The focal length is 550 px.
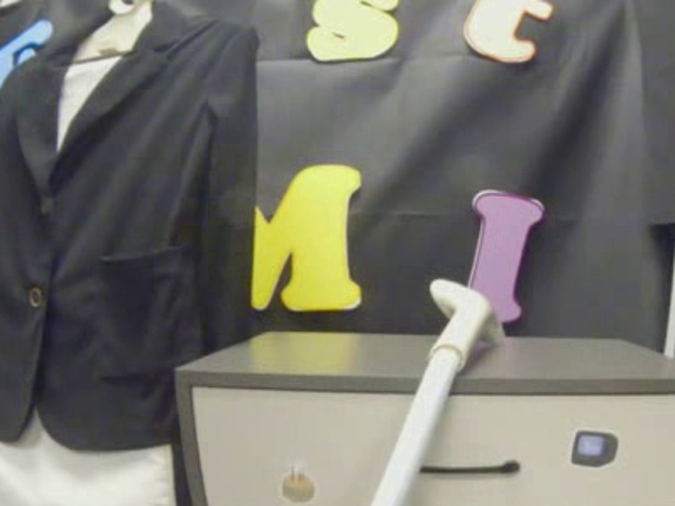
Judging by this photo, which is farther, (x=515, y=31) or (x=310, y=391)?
(x=515, y=31)

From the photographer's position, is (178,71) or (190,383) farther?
(178,71)

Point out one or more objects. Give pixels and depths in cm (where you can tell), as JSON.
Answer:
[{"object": "garment steamer", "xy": [422, 415], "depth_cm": 42.3}, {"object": "white cord", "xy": [674, 288]}, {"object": "black jacket", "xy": [100, 229], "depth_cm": 60.6}, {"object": "dark handle", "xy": [469, 469], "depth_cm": 44.3}, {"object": "white shirt", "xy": [75, 500], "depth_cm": 53.9}]

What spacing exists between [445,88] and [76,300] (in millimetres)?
834

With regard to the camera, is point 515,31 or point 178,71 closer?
point 178,71

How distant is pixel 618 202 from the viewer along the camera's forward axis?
3.331 ft

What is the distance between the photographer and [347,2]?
44.31 inches

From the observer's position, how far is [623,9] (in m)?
1.04

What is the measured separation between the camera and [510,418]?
444 millimetres

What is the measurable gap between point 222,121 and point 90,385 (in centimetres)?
37.8

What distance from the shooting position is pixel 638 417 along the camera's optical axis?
0.42 metres

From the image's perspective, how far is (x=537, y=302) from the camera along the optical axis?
3.482ft

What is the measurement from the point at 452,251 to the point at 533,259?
0.17 meters

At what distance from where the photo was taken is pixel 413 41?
110.4 centimetres

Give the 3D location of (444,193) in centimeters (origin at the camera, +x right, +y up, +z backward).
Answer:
(20.5, 13.7, -107.1)

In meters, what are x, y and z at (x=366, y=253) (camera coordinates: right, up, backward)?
(0.056, 0.000, -1.074)

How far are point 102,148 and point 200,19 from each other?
0.826 ft

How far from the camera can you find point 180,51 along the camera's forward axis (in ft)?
2.22
